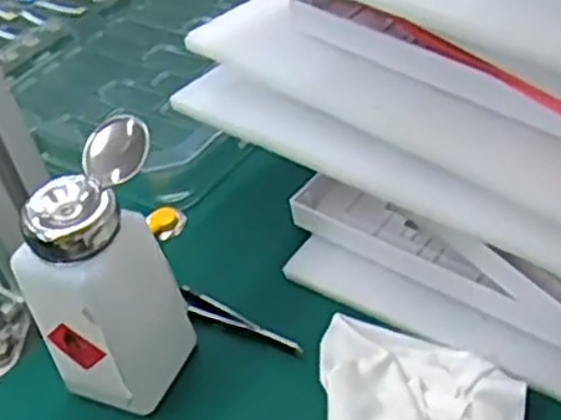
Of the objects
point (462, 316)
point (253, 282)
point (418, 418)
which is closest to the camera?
point (418, 418)

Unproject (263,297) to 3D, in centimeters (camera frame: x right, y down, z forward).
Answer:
(-0.9, 5.1, 46.9)

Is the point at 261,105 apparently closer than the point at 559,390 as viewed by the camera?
No

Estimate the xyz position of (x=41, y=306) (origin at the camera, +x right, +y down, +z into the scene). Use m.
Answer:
(-0.108, 0.043, 0.379)

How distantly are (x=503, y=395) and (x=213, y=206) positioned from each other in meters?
0.22

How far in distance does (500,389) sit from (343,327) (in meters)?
0.09

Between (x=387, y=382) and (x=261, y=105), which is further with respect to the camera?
(x=261, y=105)

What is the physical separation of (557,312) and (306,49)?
193 mm

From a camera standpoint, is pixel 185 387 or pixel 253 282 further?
pixel 253 282

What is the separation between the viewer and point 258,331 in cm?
43.5

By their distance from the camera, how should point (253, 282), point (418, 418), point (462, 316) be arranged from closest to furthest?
1. point (418, 418)
2. point (462, 316)
3. point (253, 282)

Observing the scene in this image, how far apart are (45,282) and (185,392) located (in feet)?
0.34

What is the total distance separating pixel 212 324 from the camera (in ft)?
1.48

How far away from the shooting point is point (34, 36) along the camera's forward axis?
69.4cm

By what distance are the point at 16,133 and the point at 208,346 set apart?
14.9cm

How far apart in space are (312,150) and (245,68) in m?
0.07

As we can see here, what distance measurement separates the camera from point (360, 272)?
0.45 meters

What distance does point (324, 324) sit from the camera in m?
0.44

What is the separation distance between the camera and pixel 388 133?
38.8 cm

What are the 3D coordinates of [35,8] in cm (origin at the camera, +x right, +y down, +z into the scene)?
(-22.4, -18.6, 75.0)

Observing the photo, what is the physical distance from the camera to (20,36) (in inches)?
27.33

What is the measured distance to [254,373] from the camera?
42.8 centimetres

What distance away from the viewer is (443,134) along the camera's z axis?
37.3 cm
